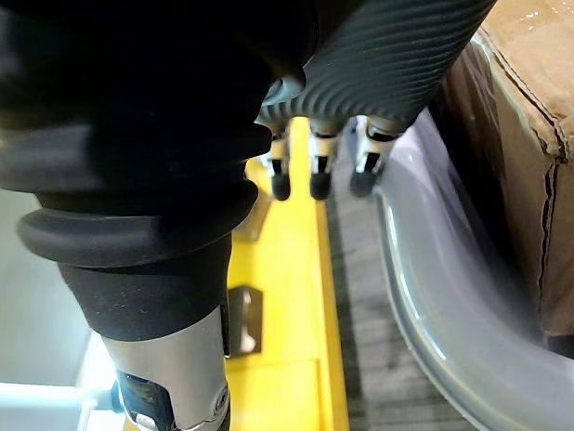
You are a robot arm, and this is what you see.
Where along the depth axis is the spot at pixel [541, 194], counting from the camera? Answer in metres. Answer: 0.092
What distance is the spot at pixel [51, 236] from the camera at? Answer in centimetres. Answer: 4.6
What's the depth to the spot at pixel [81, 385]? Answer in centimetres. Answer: 72.1
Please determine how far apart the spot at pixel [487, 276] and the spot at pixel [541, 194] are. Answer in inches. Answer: 1.8
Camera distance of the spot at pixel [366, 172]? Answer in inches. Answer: 5.3
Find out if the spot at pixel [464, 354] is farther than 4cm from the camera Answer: Yep.
